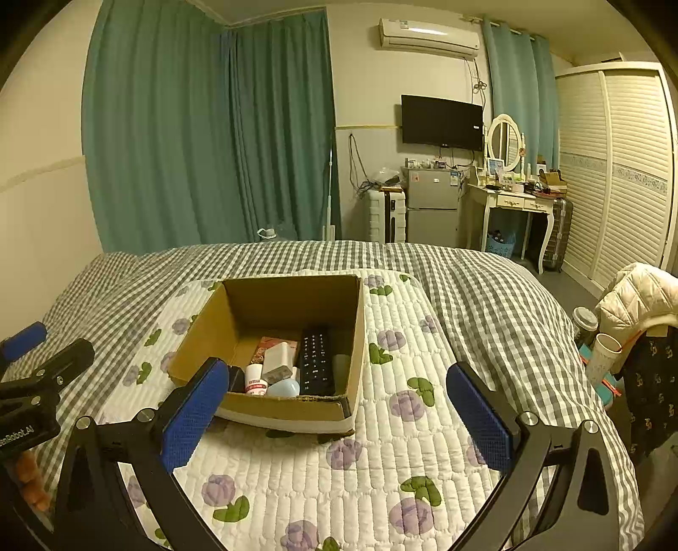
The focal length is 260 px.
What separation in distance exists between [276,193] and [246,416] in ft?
7.432

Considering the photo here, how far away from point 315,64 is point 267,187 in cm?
124.7

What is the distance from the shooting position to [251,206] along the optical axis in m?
2.262

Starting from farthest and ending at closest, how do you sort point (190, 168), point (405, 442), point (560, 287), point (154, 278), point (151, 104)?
1. point (560, 287)
2. point (190, 168)
3. point (151, 104)
4. point (154, 278)
5. point (405, 442)

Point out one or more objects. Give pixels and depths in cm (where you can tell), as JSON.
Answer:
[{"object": "open cardboard box", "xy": [199, 335], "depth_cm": 31.9}, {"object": "white block", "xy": [278, 360], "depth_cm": 32.9}, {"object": "white jacket", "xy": [636, 297]}, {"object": "black remote", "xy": [316, 358], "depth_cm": 33.4}]

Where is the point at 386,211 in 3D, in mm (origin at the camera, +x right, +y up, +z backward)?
(343, 525, -1804)

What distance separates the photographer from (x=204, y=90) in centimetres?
137.8

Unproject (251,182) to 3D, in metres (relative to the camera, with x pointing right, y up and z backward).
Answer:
(-0.795, 0.939, -2.175)

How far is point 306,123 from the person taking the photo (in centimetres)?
195.1

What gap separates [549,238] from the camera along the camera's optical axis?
1.696 metres

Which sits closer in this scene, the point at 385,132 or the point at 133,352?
the point at 133,352

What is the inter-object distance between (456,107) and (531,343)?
2.196 m

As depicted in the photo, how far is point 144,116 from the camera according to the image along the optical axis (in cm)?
88.9

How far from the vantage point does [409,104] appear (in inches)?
66.70

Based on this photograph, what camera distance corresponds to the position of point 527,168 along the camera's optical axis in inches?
68.87

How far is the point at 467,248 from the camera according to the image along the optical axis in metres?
2.141

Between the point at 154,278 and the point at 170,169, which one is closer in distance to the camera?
the point at 154,278

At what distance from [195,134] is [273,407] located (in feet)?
6.175
